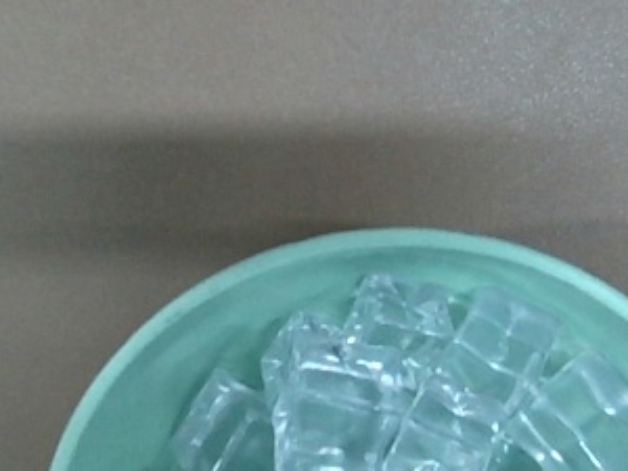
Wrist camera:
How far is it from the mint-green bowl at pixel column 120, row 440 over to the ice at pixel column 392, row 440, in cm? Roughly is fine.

5 centimetres

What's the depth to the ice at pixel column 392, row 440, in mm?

168 millimetres

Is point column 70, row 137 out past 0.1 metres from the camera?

Yes

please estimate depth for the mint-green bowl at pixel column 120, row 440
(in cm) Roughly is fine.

16 centimetres

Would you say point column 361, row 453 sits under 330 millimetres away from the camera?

Yes

